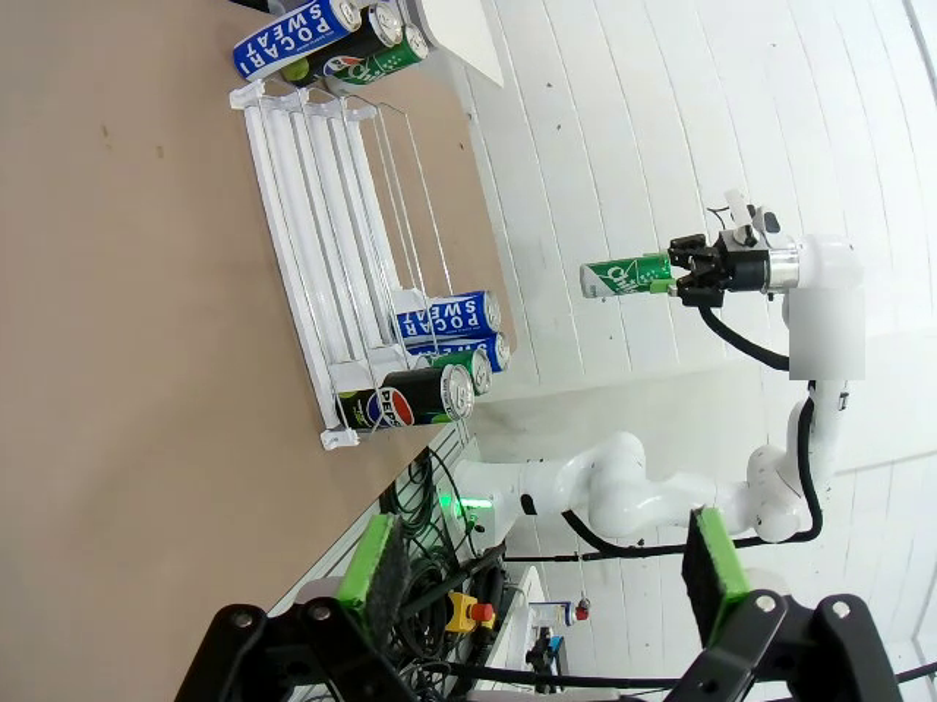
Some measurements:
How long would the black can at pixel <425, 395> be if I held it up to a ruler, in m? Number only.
0.136
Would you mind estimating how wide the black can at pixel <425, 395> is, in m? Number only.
0.051
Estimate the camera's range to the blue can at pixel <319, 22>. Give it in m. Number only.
0.411
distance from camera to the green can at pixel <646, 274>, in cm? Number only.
70.8
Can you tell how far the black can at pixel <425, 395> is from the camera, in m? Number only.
0.489
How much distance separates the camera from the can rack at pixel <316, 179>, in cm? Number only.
55.6
